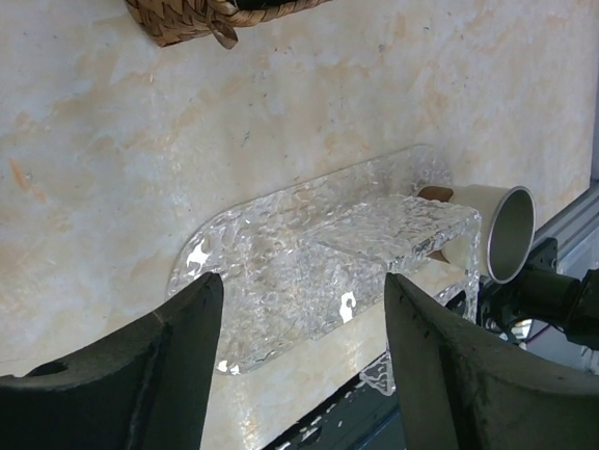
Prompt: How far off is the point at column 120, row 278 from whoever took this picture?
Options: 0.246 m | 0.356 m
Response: 0.246 m

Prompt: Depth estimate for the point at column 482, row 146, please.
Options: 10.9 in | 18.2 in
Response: 18.2 in

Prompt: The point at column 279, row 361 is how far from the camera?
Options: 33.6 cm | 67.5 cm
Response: 33.6 cm

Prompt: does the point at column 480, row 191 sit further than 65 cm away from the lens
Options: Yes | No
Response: No

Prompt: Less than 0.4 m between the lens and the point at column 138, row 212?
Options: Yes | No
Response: Yes

